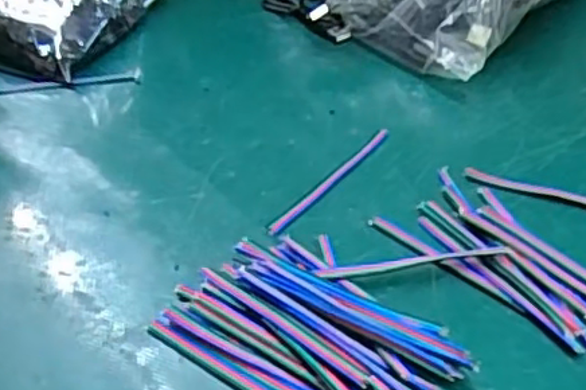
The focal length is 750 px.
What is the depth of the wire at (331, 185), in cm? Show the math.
Opposite edges: (269, 235), (387, 132)
True span ≈ 7.9 cm
Span in the image = √((387 - 269)² + (235 - 132)²) = 157 px
Distance from the camera = focal length · true span / span in the image = 750 · 7.9 / 157 = 37.7 cm
